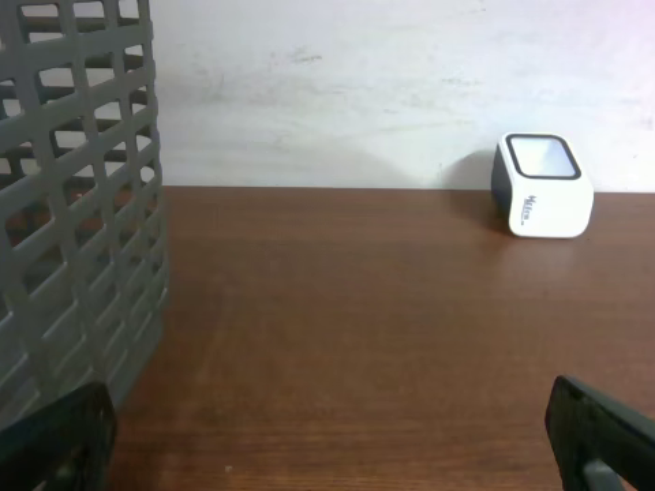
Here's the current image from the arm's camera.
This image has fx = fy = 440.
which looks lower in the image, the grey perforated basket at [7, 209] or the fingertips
the fingertips
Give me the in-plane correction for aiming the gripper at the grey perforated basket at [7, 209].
left 0.120 m; up 0.014 m
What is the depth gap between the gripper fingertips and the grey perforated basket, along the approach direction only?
about 0.080 m
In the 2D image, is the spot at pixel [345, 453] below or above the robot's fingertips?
below
